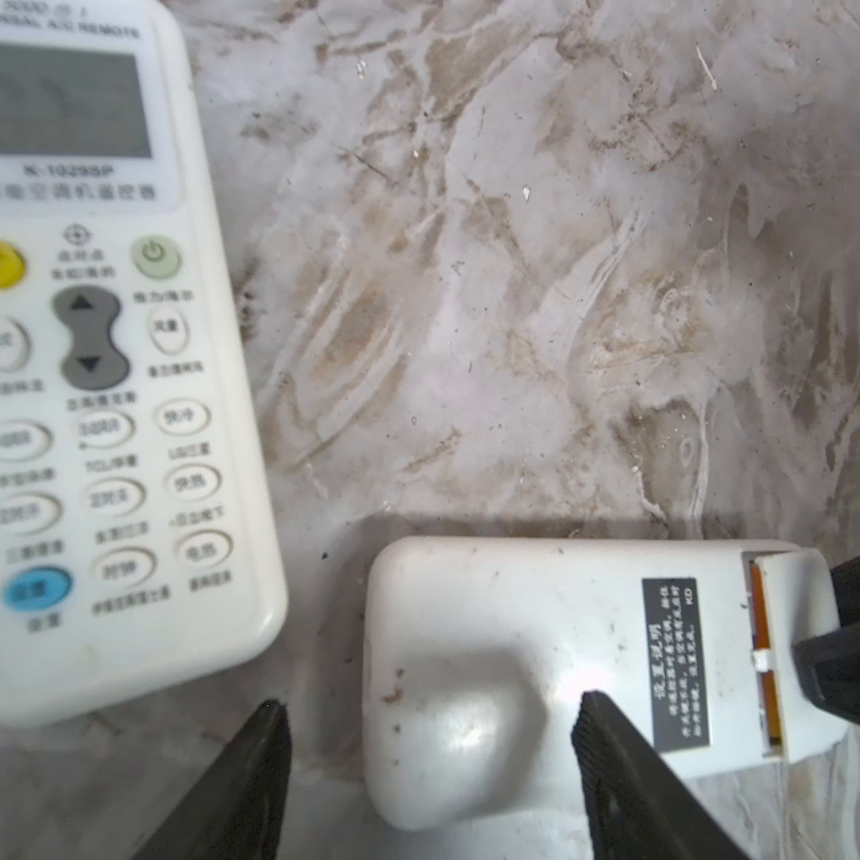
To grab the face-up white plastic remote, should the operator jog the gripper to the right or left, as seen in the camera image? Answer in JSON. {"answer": "left"}
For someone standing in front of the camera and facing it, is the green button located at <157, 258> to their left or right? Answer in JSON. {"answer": "right"}
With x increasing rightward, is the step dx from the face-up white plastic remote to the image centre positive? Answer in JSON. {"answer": "yes"}
